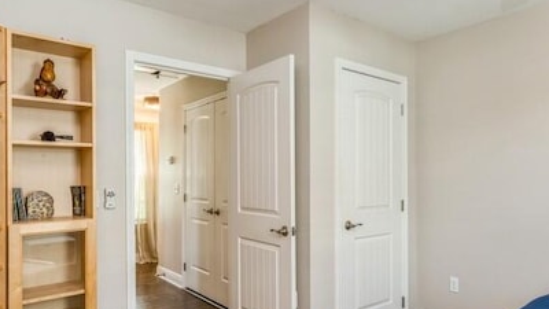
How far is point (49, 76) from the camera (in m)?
2.23
